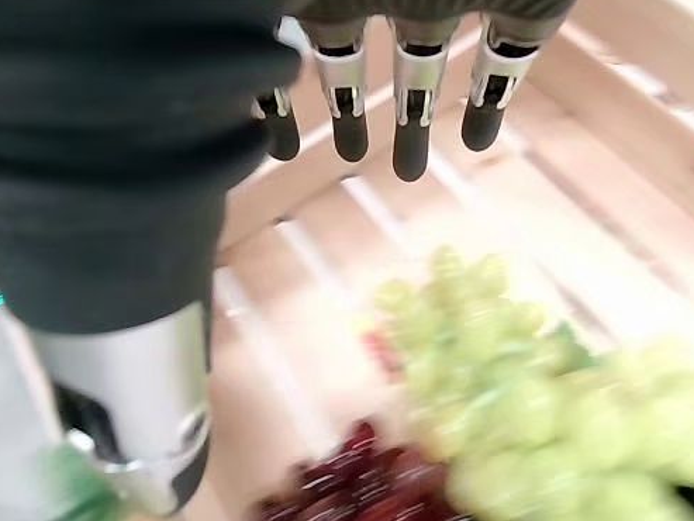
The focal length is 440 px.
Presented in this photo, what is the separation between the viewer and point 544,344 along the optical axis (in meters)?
0.18

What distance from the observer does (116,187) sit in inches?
2.16

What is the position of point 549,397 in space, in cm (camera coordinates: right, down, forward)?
(7.1, 4.8, 15.7)

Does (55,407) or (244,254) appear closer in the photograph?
(55,407)

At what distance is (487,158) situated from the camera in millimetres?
278

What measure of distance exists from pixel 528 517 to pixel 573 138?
22.1cm

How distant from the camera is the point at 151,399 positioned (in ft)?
0.26

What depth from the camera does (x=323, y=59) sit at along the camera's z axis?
13.3 centimetres

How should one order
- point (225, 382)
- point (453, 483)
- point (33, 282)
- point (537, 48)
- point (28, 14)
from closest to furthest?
point (28, 14), point (33, 282), point (537, 48), point (453, 483), point (225, 382)

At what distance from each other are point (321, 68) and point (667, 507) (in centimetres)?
17.7

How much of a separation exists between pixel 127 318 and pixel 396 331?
0.511 feet

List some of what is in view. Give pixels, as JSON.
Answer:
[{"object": "green grapes", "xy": [558, 416]}]

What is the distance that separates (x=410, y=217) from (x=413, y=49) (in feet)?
0.49

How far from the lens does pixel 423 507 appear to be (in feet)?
0.56

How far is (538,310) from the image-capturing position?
19.9 cm

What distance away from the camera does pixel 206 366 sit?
9.1 centimetres

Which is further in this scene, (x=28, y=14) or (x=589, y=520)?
(x=589, y=520)

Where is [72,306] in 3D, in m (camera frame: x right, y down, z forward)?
(-0.040, 0.007, 0.066)
